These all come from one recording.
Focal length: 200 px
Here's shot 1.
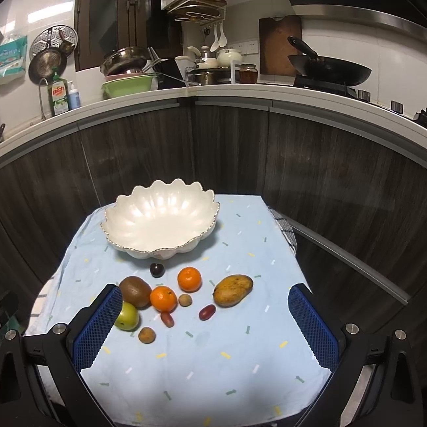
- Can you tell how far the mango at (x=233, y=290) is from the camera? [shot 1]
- The mango at (x=233, y=290) sits about 0.32 meters away.
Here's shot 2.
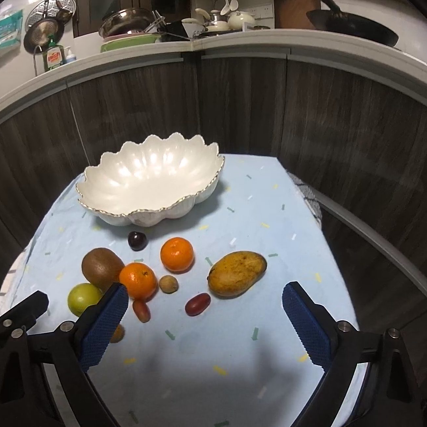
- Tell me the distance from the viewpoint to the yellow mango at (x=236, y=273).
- It's 0.22 meters away.
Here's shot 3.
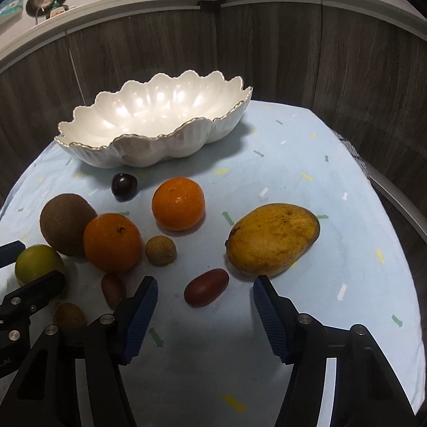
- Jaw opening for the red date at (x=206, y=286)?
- Around 0.02 meters across.
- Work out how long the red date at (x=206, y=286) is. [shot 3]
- Probably 0.03 meters.
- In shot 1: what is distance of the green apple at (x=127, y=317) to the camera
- 0.28 meters, roughly.
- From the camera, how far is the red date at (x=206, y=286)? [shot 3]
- 0.12 meters from the camera.
